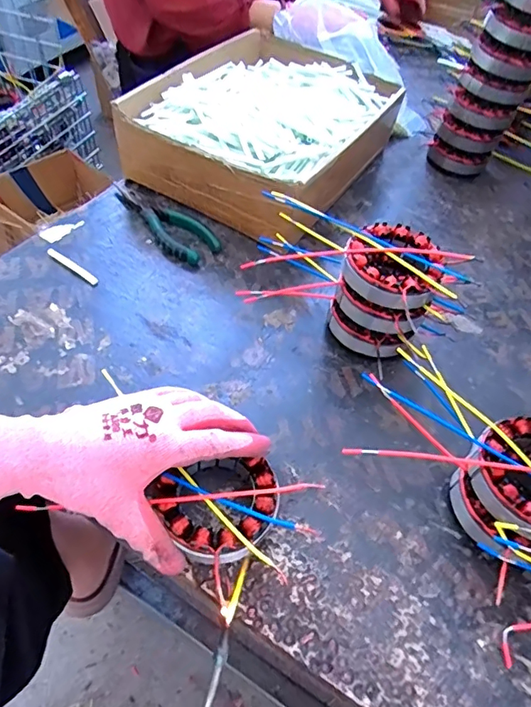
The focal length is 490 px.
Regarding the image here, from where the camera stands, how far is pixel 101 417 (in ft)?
1.022

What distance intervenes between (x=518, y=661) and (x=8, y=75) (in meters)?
1.530

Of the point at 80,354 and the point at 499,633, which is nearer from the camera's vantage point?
the point at 499,633

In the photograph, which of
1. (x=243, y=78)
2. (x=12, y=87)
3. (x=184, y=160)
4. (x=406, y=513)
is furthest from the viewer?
(x=12, y=87)

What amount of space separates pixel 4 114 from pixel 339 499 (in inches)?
43.20

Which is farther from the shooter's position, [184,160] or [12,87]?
[12,87]

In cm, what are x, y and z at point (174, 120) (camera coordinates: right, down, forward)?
(-10.3, -26.2, 54.7)

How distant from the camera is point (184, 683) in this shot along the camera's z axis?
755mm

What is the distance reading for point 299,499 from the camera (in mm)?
375

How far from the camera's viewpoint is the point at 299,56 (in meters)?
0.682

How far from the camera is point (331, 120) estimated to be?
58.4cm

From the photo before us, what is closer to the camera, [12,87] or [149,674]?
[149,674]

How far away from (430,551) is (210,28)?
826mm

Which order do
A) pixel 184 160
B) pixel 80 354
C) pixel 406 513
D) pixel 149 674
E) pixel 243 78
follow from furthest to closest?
pixel 149 674 → pixel 243 78 → pixel 184 160 → pixel 80 354 → pixel 406 513

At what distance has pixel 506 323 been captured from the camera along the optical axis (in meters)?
0.521

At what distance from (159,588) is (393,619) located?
1.521 ft

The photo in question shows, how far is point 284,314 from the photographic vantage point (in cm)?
49.1

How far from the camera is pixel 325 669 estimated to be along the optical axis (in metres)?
0.306

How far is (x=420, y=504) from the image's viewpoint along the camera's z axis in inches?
15.02

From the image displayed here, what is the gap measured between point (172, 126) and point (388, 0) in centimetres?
68.2

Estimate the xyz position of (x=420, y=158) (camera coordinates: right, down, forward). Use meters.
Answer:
(0.228, -0.286, 0.714)

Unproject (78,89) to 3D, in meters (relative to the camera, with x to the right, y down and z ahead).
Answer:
(-0.450, -0.635, 1.172)

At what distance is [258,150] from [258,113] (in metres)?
0.067
